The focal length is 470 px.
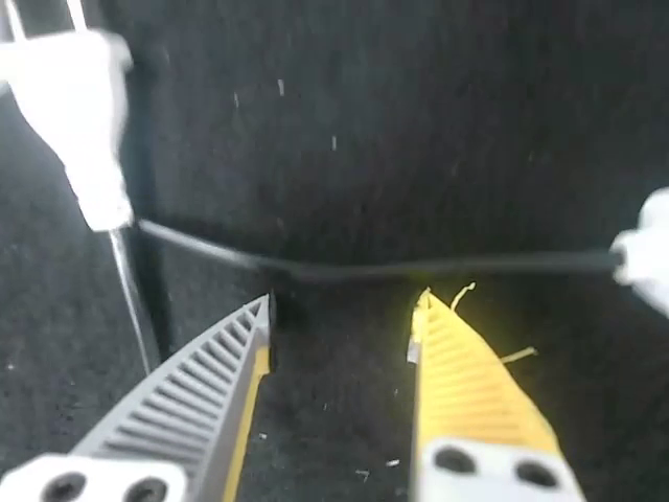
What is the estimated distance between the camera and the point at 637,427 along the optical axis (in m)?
0.139

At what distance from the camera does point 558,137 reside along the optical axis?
0.118 metres

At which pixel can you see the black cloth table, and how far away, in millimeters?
(418, 126), 117 millimeters

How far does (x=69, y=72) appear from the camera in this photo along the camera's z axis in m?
0.103

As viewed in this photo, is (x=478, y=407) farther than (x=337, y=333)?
No

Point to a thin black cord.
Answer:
[345,270]

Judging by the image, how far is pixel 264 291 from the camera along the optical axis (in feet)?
0.412

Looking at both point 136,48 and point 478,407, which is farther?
point 136,48

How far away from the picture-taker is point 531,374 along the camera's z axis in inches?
5.27

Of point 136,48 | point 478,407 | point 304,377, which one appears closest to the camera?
point 478,407

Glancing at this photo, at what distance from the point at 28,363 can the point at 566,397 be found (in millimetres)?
149

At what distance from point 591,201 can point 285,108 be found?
0.265 ft

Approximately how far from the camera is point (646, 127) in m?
0.118

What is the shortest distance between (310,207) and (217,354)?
0.043 meters

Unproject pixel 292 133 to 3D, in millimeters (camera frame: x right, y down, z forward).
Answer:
(-7, -27, 116)

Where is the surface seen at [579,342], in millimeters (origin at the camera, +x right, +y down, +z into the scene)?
(71, 27, 132)

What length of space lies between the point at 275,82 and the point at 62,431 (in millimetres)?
112

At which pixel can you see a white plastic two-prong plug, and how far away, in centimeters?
(78, 115), 10.6 centimeters

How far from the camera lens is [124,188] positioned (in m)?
0.117

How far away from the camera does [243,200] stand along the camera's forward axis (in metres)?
0.120
